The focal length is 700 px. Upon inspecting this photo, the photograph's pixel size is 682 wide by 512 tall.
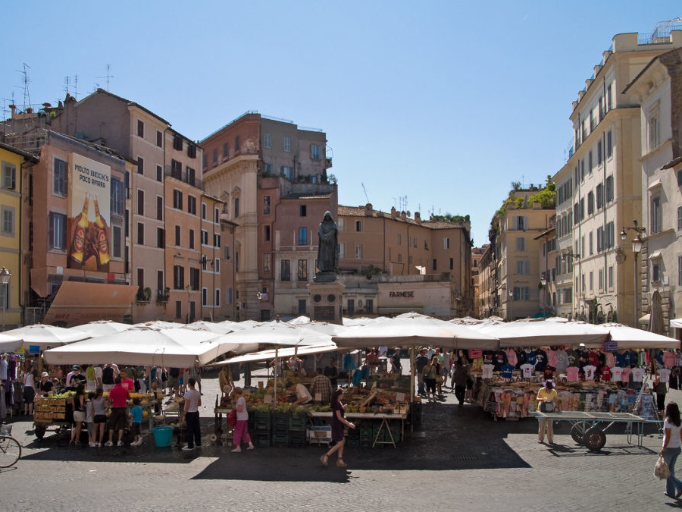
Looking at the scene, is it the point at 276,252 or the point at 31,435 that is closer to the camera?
the point at 31,435

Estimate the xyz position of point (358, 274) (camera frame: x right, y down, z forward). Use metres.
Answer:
(1.70, 1.81, 67.32)

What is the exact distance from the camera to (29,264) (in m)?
34.8

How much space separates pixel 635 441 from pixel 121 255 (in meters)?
33.7

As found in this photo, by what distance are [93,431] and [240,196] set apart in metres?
52.8

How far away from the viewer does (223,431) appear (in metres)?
16.5

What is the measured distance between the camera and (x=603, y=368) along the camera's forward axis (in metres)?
21.3

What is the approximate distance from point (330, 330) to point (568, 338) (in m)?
8.05

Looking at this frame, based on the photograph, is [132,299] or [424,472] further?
[132,299]

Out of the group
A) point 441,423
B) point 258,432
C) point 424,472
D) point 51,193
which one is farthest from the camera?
point 51,193

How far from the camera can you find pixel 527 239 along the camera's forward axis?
222 feet

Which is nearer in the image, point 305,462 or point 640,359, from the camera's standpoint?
point 305,462

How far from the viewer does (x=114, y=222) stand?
41519 millimetres

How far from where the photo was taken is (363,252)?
248 feet

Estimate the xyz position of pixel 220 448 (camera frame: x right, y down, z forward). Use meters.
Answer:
(-2.60, 4.15, 15.16)

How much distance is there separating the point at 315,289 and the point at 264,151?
38095 millimetres

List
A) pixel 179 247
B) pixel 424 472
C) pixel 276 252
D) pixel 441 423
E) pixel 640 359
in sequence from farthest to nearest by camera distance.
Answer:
pixel 276 252 → pixel 179 247 → pixel 640 359 → pixel 441 423 → pixel 424 472

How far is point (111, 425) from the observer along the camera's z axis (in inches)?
608

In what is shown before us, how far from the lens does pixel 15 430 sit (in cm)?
1752

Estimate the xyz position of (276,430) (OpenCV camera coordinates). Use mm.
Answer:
(-1388, 3777, 15246)

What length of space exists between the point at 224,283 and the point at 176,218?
33.1 ft

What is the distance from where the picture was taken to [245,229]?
66.7 m

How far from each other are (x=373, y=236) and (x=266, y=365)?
3886cm
